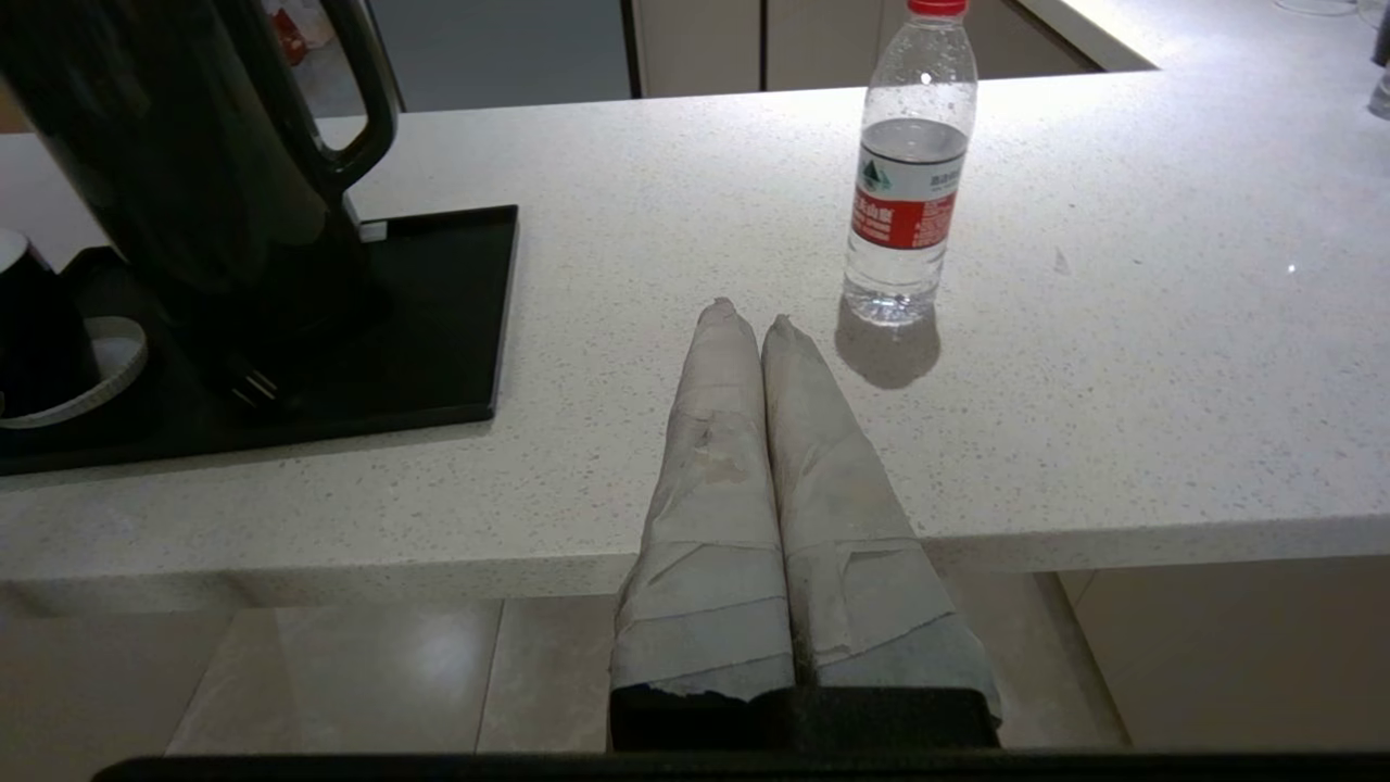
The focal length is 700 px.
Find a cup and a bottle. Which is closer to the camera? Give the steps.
Cup: pixel (50, 373), depth ≈ 41.7 cm
Bottle: pixel (919, 104), depth ≈ 37.4 cm
Depths: 37.4 < 41.7
Closer: bottle
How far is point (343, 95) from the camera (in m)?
2.78
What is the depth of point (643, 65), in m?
1.77
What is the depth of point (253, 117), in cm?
39.6
